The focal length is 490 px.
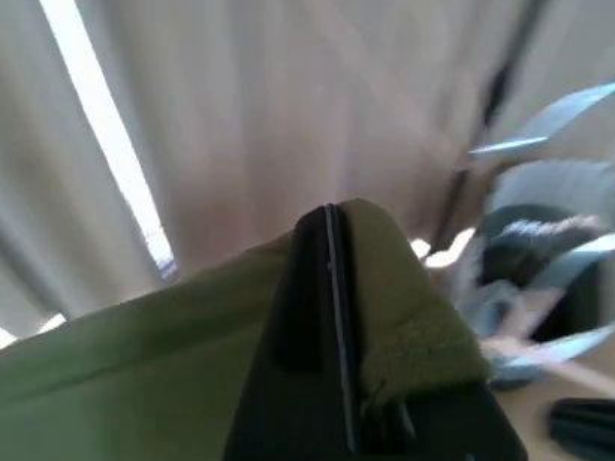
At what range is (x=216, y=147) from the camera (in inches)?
36.51

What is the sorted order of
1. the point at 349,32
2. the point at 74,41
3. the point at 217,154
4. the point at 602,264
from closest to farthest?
the point at 74,41 → the point at 349,32 → the point at 217,154 → the point at 602,264

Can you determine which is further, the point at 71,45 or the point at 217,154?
the point at 217,154

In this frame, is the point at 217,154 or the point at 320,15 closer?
the point at 320,15

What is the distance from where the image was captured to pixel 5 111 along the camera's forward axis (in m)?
0.766

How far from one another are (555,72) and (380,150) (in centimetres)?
38.5

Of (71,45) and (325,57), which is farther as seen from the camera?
(325,57)

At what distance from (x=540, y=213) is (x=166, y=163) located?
3.022 feet

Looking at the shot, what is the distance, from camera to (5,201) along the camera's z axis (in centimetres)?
87.0

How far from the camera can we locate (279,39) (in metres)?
0.791

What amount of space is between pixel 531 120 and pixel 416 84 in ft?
1.163

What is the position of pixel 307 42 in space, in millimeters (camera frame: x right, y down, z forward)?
(2, -303, 800)

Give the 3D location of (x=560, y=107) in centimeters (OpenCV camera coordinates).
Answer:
(57.0, -27.8, 110.7)

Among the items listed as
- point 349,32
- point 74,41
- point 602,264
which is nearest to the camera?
point 74,41

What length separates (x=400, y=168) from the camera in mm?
1128

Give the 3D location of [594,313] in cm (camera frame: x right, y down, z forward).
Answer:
(60.7, 17.5, 102.5)

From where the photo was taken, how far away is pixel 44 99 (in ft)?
2.413

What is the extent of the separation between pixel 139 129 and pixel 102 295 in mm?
557

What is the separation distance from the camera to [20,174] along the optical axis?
856mm

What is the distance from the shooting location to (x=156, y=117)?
84.4 cm

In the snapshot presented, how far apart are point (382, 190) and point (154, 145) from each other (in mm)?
540

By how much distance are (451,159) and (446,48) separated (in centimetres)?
32.2

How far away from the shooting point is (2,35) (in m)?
0.646
